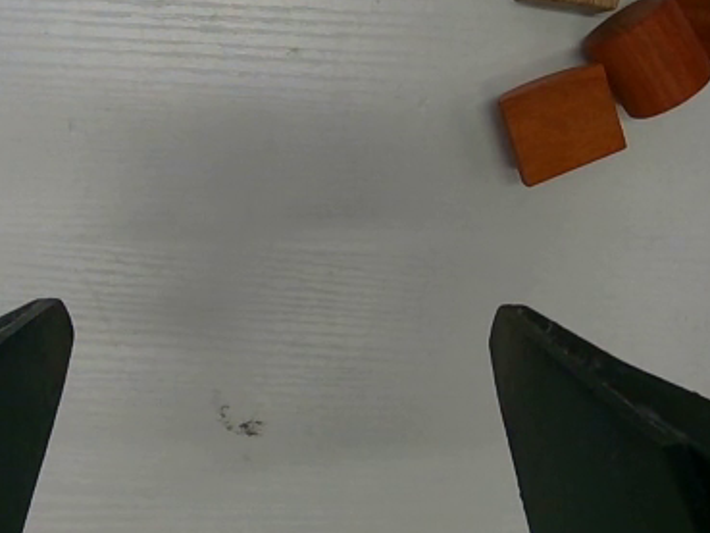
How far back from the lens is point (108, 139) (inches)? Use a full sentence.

From the viewpoint of this photo, point (108, 139) is 9.3 in away.

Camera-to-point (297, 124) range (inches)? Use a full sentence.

The range from the camera to point (297, 124) is 9.6 in.

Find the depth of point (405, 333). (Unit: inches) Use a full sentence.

Point (405, 333) appears at a camera distance of 10.5 in.

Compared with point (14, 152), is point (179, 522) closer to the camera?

No

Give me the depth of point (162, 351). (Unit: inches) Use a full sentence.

Point (162, 351) appears at a camera distance of 10.0 in.

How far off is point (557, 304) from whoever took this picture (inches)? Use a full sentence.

Point (557, 304) is at a depth of 10.8 in.

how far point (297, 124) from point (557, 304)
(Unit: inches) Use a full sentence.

The vector from point (297, 124) to point (557, 304) has a length of 4.5 in.

